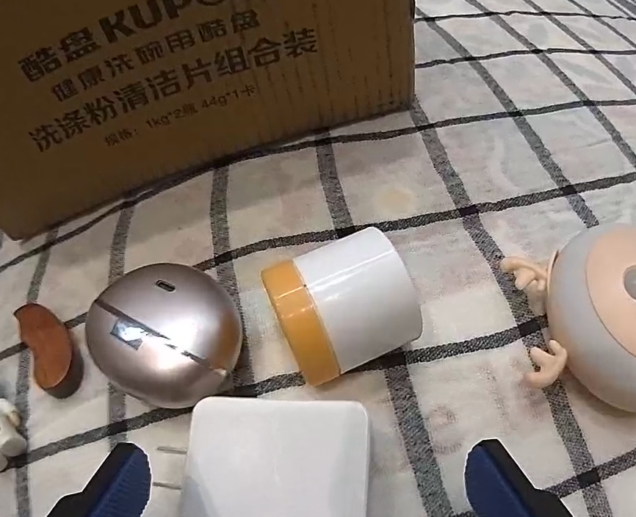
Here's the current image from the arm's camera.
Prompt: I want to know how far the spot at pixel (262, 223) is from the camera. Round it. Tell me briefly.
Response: Close to 20 cm.

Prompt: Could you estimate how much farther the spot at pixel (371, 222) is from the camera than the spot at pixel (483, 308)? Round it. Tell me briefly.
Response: Around 3 cm deeper.

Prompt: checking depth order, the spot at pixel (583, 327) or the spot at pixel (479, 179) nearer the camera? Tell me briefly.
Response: That's the spot at pixel (583, 327).

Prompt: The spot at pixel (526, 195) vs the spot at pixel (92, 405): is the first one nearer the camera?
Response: No.

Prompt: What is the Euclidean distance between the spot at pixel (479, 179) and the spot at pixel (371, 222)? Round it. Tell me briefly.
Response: 5 cm or so.

